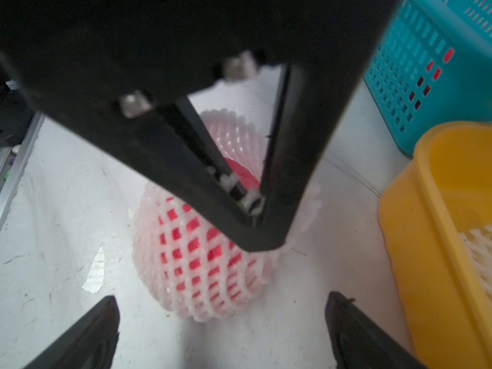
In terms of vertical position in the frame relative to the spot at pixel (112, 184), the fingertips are further down.
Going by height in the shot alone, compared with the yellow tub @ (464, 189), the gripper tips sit lower.
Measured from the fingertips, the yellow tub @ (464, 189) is 9.2 inches away.
